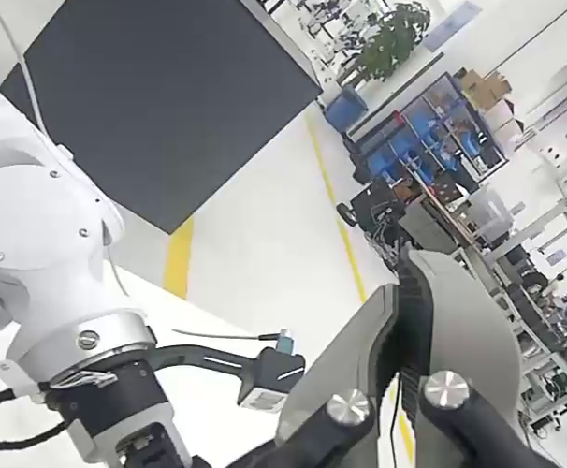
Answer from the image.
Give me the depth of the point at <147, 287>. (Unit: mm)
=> It's 716 millimeters away.
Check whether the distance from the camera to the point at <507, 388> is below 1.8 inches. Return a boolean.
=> False
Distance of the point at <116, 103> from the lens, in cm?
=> That's 178.8 centimeters.
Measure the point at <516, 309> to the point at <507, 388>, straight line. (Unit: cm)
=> The distance is about 416.7 centimeters.
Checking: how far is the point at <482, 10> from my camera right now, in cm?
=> 423.8 centimeters from the camera.
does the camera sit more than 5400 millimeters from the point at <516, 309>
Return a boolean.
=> False
